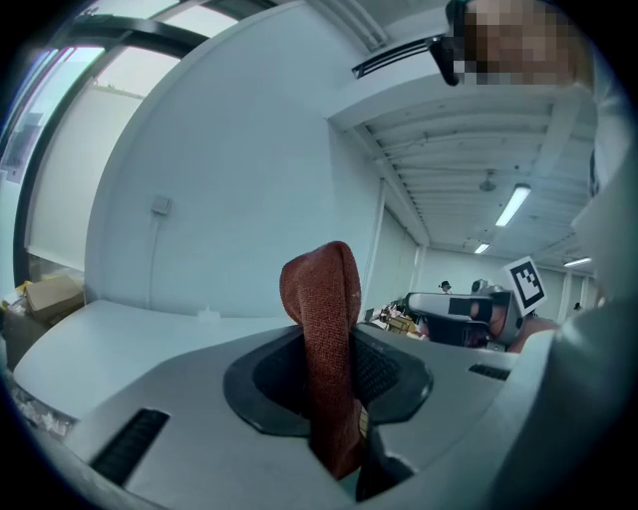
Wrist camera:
Depth reading at pixel (377,266)?
Options: 6115 millimeters | 3723 millimeters | 10045 millimeters | 2267 millimeters
Answer:
2267 millimeters
Depth reading at pixel (390,161)?
Options: 804 millimeters | 1648 millimeters | 393 millimeters | 192 millimeters
Answer:
1648 millimeters
Depth reading at pixel (274,319)?
Options: 1665 millimeters | 802 millimeters
Answer:
802 millimeters
Depth reading at pixel (333,269)?
Options: 146 millimeters | 93 millimeters
Answer:
93 millimeters
Depth reading at pixel (441,254)?
Options: 3693 millimeters | 1805 millimeters
Answer:
3693 millimeters
Depth reading at pixel (429,131)?
Options: 217 millimeters | 472 millimeters | 1031 millimeters | 2249 millimeters
Answer:
1031 millimeters
What's the depth to pixel (297,340)?
Options: 138 millimeters | 77 millimeters | 43 millimeters
Answer:
77 millimeters
distance from pixel (390,161) to pixel (333,269)?
Options: 2121 millimeters | 1138 millimeters | 7365 millimeters | 3952 millimeters
Answer:
2121 millimeters
